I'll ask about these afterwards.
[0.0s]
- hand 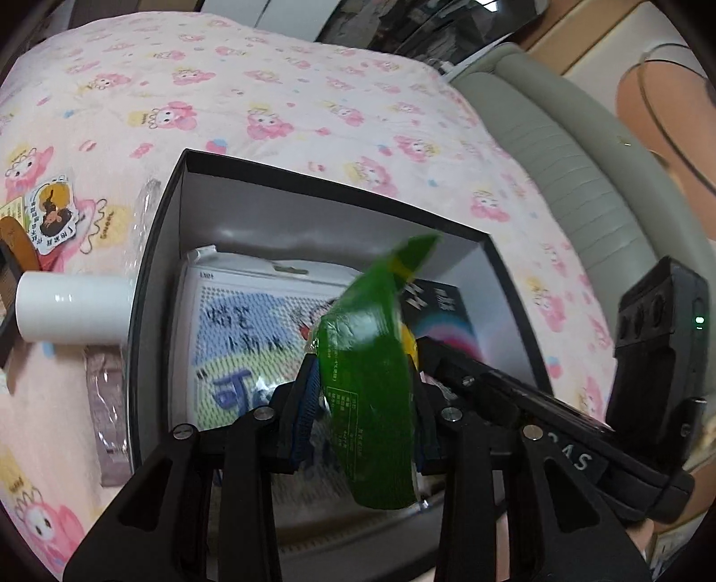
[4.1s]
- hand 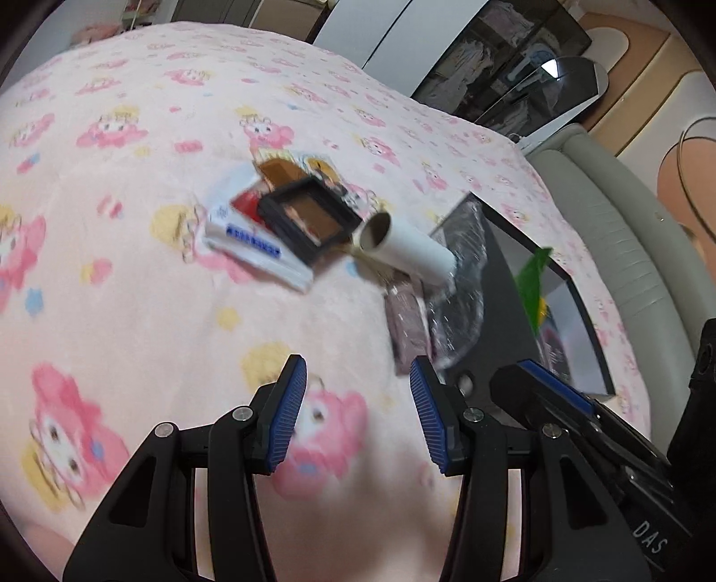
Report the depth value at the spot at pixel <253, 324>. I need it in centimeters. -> 18.2
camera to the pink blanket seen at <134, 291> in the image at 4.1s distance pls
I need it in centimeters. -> 14.0
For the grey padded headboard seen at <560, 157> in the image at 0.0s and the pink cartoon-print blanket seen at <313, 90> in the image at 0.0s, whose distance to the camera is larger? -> grey padded headboard
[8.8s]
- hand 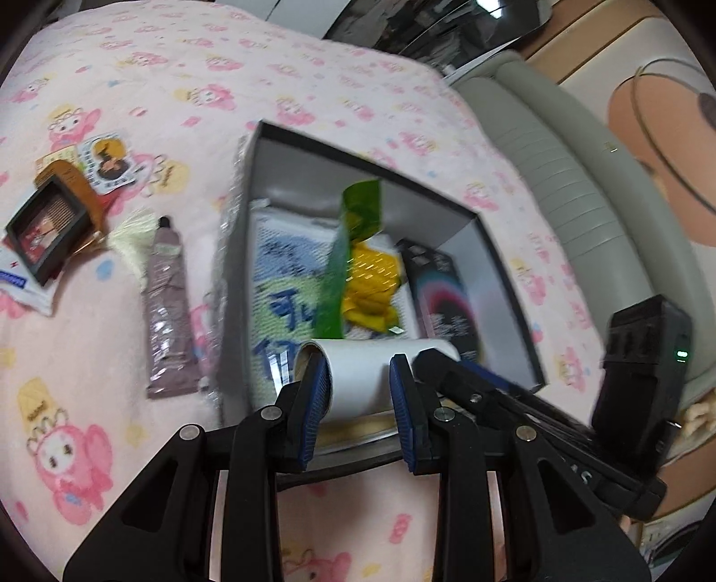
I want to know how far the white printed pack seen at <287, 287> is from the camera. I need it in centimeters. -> 20.6
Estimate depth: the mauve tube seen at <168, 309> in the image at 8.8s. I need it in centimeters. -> 16.3
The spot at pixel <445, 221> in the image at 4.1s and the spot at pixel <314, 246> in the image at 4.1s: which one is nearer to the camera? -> spot at pixel <314, 246> in the image at 4.1s
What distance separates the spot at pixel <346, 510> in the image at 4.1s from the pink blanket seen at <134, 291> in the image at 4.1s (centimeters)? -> 20.0
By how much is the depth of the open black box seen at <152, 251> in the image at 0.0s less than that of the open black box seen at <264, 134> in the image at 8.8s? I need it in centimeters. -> 8.9
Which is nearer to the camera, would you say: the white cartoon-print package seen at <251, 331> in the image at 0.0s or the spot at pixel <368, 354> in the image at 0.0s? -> spot at pixel <368, 354> in the image at 0.0s
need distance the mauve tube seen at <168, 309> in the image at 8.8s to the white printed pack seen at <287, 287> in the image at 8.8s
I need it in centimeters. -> 9.3
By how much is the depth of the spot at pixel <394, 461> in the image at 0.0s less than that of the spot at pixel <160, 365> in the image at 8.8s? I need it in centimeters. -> 6.4
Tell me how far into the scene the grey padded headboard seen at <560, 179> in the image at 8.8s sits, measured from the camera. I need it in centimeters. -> 64.1
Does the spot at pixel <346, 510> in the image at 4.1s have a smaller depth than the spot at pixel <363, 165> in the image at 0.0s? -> Yes.
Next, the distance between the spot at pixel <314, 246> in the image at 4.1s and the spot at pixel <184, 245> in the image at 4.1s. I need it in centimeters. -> 10.3
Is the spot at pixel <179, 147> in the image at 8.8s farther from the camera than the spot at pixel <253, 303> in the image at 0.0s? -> Yes.
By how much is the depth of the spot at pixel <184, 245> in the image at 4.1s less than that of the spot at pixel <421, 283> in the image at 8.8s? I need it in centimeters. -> 11.9
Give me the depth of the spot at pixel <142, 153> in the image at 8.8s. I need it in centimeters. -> 19.2
